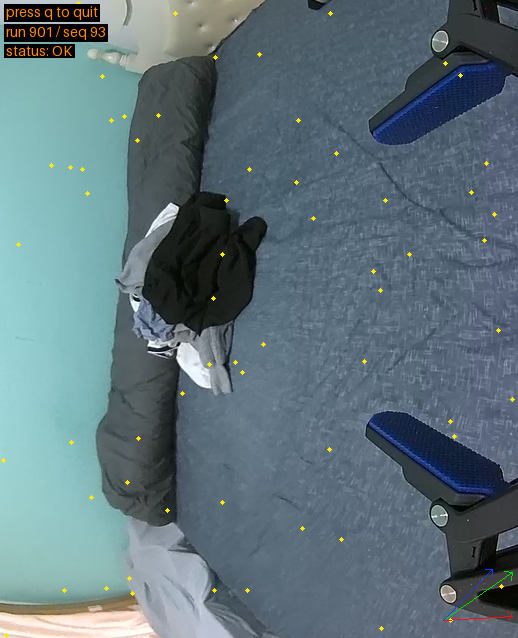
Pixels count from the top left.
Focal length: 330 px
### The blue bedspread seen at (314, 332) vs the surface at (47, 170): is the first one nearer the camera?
yes

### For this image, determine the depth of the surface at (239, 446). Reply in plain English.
The distance from the camera to the surface at (239, 446) is 0.766 m.

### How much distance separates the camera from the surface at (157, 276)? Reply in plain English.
In camera coordinates, the surface at (157, 276) has a depth of 0.882 m.

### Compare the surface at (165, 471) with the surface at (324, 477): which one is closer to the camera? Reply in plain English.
Looking at the surface at (165, 471) and the surface at (324, 477), what sits nearer the lens is the surface at (324, 477).

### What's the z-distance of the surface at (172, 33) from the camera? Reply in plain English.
The range from the camera to the surface at (172, 33) is 0.937 m.

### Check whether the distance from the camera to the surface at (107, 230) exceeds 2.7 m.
no

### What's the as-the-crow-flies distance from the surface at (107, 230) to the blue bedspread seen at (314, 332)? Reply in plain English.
In the real scene, the surface at (107, 230) and the blue bedspread seen at (314, 332) are separated by 1.033 m, point to point.

